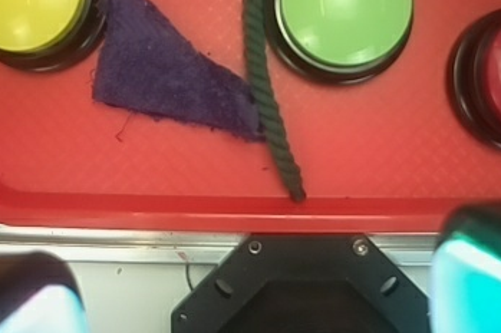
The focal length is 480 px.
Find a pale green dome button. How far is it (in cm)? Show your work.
Pixel: (340, 3)
Edges: (270, 9), (412, 9)
Apparent size = 412 - 270 = 142 px
Physical size ≈ 7.9 cm
Depth = focal length × physical size / apparent size = 480 × 7.9 / 142 = 26.7 cm
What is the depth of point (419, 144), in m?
0.283
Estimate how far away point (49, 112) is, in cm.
28.0
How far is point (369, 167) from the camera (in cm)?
28.2
